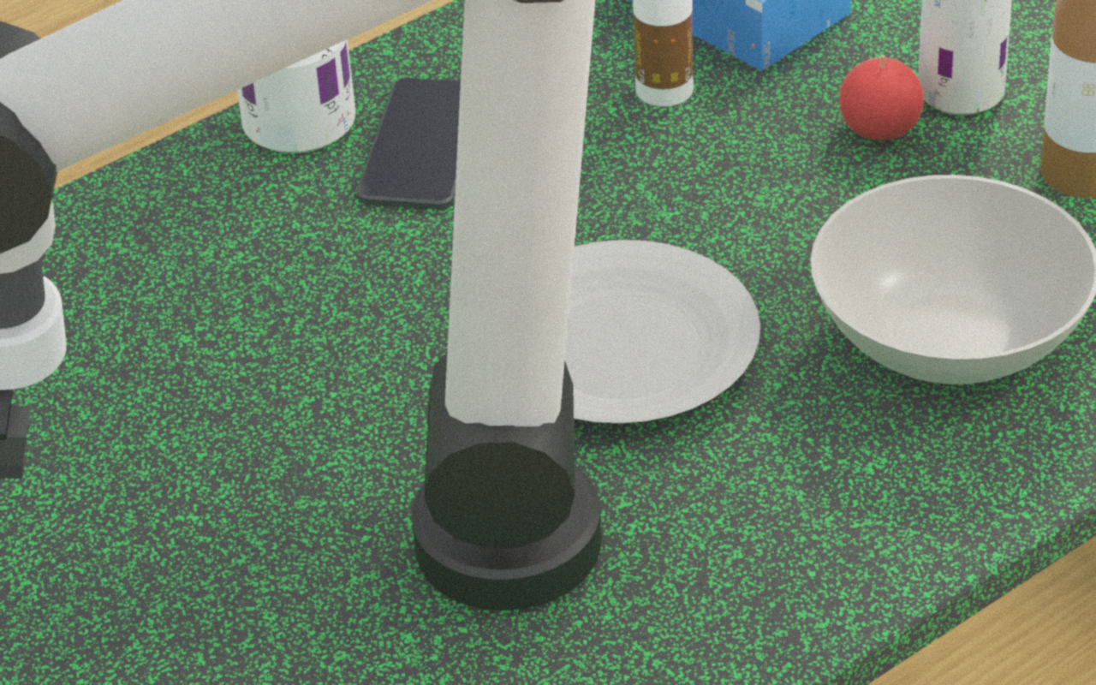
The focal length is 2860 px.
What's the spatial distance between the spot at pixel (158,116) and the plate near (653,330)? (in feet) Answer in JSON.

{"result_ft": 1.6}

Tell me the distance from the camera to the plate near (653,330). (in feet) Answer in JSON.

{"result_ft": 6.2}

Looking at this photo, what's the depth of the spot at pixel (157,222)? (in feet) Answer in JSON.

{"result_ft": 6.6}

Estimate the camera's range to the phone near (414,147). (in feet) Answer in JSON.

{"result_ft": 6.8}

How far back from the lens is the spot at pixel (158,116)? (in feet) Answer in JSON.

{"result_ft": 4.9}

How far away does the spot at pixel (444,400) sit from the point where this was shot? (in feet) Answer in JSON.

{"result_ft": 5.5}

